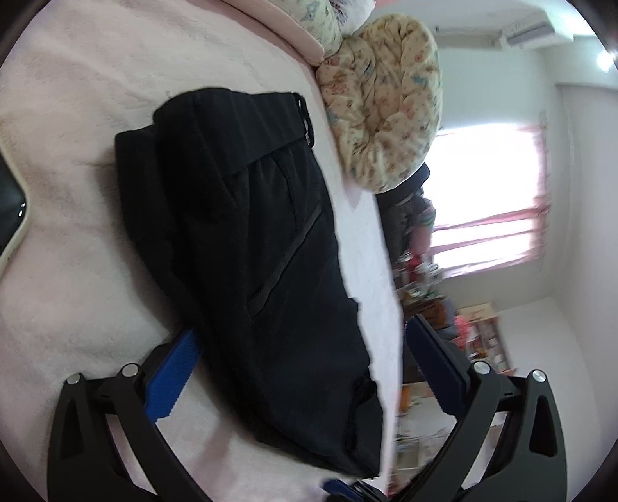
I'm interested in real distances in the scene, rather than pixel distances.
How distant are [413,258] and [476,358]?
5.238 feet

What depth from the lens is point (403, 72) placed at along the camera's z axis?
45.7 cm

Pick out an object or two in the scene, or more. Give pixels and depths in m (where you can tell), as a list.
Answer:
- black pants [265,246]: 0.129 m
- yellow patterned quilt [386,101]: 0.520 m
- pink bed cover [66,238]

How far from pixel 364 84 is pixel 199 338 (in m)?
0.674

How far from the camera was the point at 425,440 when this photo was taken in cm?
169.4

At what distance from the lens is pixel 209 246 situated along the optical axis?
91 mm

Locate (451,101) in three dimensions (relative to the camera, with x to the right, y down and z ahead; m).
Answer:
(1.428, -1.496, 1.743)

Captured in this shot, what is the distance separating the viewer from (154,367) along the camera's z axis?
0.063m

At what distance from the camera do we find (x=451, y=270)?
263.4cm

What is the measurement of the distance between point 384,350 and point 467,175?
2.150 m

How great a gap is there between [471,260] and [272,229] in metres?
3.150

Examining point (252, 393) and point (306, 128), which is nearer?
point (252, 393)

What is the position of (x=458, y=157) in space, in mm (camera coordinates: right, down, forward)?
(1527, -961, 1978)

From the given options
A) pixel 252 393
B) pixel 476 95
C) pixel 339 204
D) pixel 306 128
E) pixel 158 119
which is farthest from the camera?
pixel 476 95

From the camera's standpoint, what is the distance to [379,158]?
553 millimetres

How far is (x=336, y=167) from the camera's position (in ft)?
1.739

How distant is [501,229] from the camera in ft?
7.038

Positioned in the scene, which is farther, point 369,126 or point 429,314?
point 429,314
